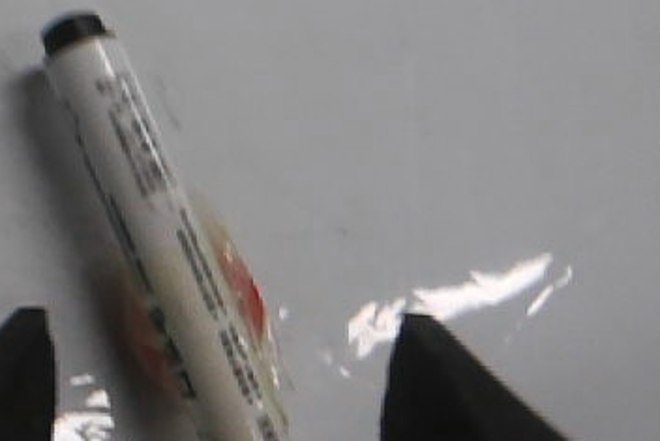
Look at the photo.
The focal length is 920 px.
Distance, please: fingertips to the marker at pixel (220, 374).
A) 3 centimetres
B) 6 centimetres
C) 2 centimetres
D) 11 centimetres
B
